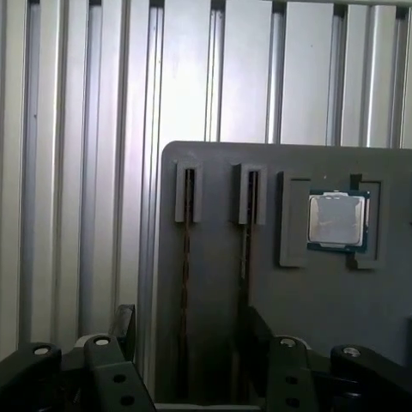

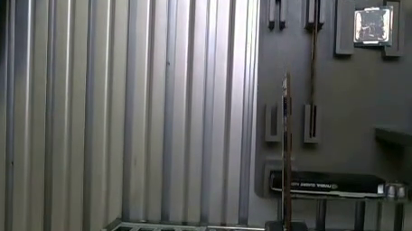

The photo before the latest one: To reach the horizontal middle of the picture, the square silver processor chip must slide left.
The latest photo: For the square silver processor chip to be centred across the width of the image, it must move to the left.
